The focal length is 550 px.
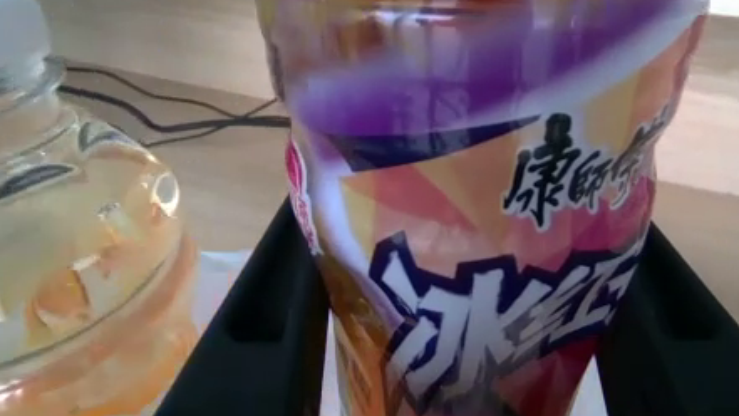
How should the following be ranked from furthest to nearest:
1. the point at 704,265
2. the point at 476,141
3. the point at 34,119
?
the point at 704,265 → the point at 34,119 → the point at 476,141

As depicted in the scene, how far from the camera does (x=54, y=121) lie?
92 millimetres

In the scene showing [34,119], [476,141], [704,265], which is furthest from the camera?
[704,265]

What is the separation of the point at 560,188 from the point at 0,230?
3.20 inches

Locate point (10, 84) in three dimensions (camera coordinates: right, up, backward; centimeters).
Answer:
(-5.3, 1.8, -8.5)

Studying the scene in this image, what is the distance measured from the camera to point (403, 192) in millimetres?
70

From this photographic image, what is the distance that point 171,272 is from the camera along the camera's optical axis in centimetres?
10.7

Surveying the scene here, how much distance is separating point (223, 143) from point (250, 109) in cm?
6.3

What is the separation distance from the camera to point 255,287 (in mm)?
89

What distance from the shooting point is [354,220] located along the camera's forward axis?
0.075 metres

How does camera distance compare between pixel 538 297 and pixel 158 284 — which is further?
pixel 158 284

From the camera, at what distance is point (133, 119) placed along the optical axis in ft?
1.643

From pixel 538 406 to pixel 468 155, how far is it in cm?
5.2

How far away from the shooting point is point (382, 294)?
8.1 cm

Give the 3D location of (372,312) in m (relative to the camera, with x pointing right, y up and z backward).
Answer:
(0.001, -0.016, -0.085)

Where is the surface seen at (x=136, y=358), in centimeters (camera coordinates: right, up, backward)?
(-4.2, -2.7, -10.3)

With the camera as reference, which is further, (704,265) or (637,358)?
(704,265)

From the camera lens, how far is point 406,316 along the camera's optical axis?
3.21 inches

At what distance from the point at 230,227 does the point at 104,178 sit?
0.904 feet

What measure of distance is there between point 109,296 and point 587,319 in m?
0.078

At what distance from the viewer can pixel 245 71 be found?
52.0 cm

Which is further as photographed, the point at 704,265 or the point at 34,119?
the point at 704,265

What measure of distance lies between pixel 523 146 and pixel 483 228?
1.2 centimetres
